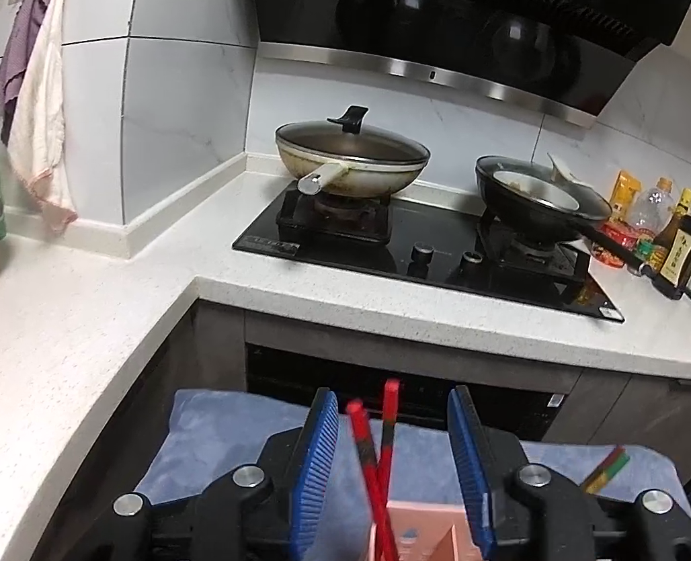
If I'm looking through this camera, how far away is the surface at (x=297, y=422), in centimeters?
About 47.9 cm.
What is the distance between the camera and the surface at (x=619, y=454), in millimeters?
218 mm.
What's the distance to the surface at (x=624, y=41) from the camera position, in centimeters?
It's about 64.3 cm away.
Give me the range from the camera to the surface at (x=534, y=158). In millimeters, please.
Approximately 1026 mm.
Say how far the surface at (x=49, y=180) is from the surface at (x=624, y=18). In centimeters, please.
I get 107.0 cm.
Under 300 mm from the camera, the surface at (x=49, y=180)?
nope
